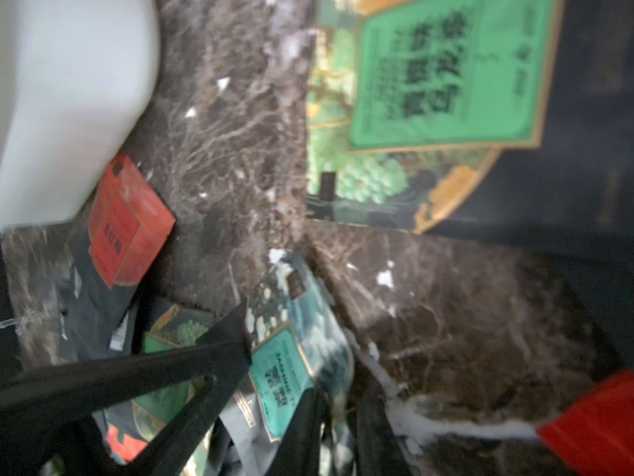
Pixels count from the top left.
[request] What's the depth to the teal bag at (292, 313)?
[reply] 10.3 centimeters
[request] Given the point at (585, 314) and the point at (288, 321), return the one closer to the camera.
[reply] The point at (585, 314)
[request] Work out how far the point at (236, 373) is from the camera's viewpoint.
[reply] 11.2 centimeters
